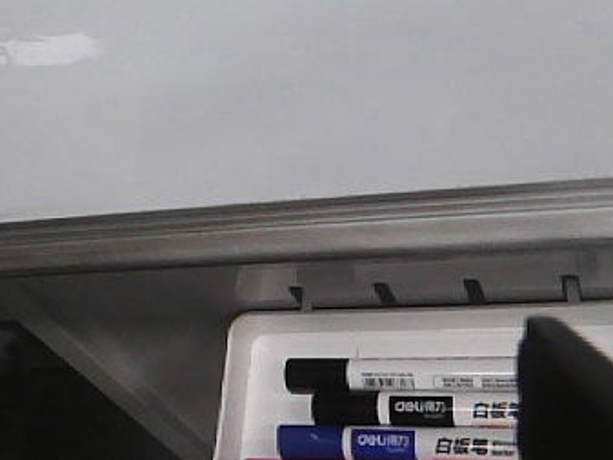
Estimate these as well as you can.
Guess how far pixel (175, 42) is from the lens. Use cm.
Roughly 27.2 centimeters from the viewpoint.
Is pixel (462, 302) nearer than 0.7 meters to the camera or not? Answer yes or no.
yes
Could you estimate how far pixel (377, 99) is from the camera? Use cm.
It's 26.1 centimeters away.
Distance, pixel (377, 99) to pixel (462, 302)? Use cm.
It's about 16.7 centimeters.
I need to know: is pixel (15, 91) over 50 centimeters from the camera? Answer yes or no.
no
